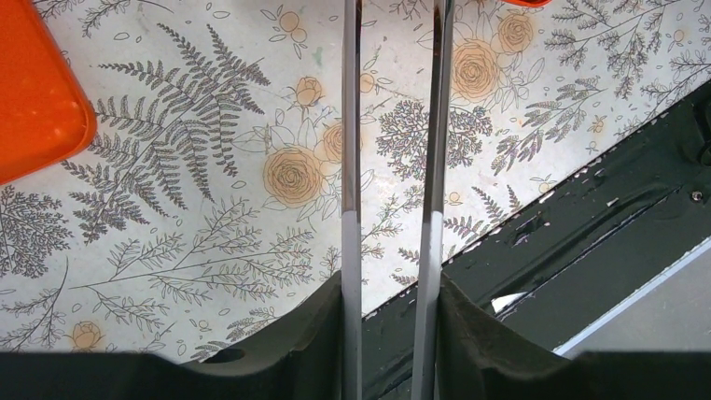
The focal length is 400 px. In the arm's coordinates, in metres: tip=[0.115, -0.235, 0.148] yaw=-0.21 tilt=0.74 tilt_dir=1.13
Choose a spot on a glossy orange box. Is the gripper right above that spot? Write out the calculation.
Glossy orange box: at (48, 119)
Where the gripper would land: (352, 224)
Error right in the picture ~ -0.182 m
Error up in the picture ~ 0.069 m
Picture right, in the arm's axes = (cos(yaw), sin(yaw)) = (cos(-0.21), sin(-0.21)) = (0.978, -0.208)
Picture up, in the arm's axes = (-sin(yaw), cos(yaw)) = (0.208, 0.978)
Move = error right * picture right + error up * picture up = -0.182 * (0.978, -0.208) + 0.069 * (0.208, 0.978) = (-0.164, 0.105) m
Goal = tip + move = (0.115, -0.235) + (-0.164, 0.105) = (-0.049, -0.130) m
Length of the move = sqrt((-0.164)**2 + 0.105**2) = 0.195 m
Lined up (within 0.02 m)? 0.195 >= 0.02, so no
